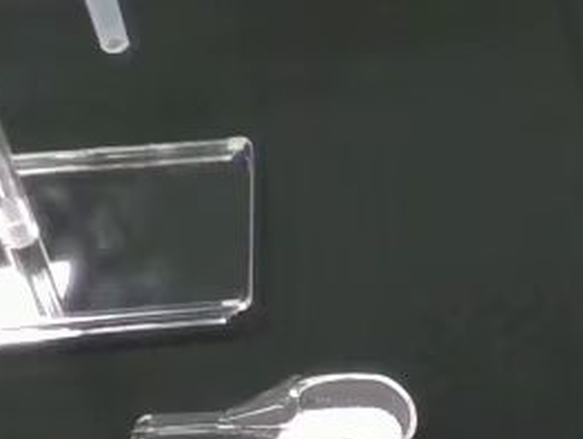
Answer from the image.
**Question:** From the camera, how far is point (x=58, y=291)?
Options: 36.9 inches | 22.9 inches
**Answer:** 22.9 inches

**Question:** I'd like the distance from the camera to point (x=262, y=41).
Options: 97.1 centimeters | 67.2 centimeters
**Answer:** 67.2 centimeters

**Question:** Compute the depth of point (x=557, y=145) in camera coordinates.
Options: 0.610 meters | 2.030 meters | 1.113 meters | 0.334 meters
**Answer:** 0.610 meters

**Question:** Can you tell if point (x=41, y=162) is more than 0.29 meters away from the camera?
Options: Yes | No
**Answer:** Yes

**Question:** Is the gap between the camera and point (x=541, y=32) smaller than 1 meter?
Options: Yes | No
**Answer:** Yes

